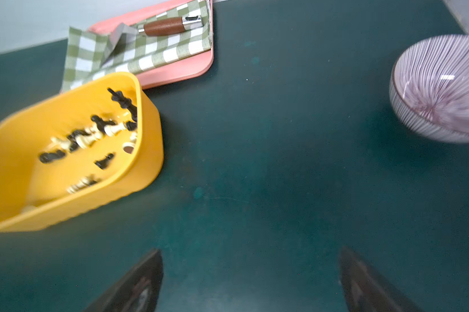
Compared with the jaws, the striped bowl seen at column 452, row 90 is off to the right.
Looking down the gripper's axis, the fingertips are behind the box seen at column 93, row 202 by 13 centimeters.
The striped bowl seen at column 452, row 90 is at a depth of 22 centimeters.
The lateral offset of the box seen at column 93, row 202 from the gripper fingertips is 20 centimeters to the left.
To point straight at the striped bowl seen at column 452, row 90, the robot's hand shifts in its camera picture up.
